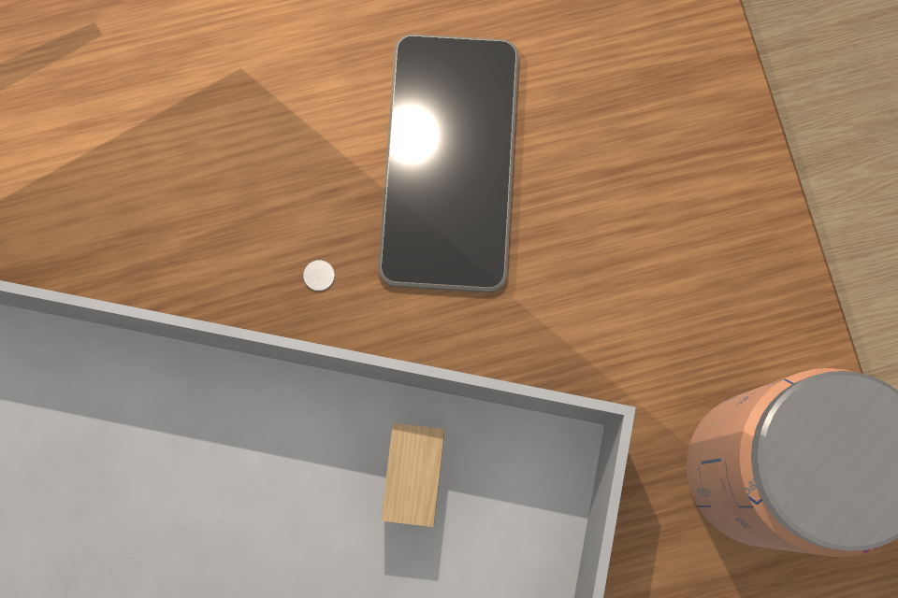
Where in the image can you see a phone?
[449, 163]

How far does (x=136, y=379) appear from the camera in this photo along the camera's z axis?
641 mm

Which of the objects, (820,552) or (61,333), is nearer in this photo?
(820,552)

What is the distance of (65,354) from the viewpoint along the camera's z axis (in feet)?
2.110

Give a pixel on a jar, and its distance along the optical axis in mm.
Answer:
(802, 464), 495 mm

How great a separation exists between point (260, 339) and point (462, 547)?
0.165 metres

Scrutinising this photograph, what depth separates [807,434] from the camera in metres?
0.497

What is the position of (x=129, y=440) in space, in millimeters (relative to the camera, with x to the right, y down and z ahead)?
(-181, 80, 634)

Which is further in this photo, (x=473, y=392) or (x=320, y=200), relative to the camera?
(x=320, y=200)

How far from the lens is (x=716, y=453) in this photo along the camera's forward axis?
56.2 centimetres

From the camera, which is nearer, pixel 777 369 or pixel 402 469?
pixel 402 469

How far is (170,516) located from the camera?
627mm

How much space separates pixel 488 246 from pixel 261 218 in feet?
0.443

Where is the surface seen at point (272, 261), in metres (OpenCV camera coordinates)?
(-0.103, -0.022, 0.656)

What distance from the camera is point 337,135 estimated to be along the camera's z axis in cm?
67.0

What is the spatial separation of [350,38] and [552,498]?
0.981 feet

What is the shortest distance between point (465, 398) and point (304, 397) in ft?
0.300

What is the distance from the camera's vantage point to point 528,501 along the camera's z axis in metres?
0.629

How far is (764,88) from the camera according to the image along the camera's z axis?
676 millimetres
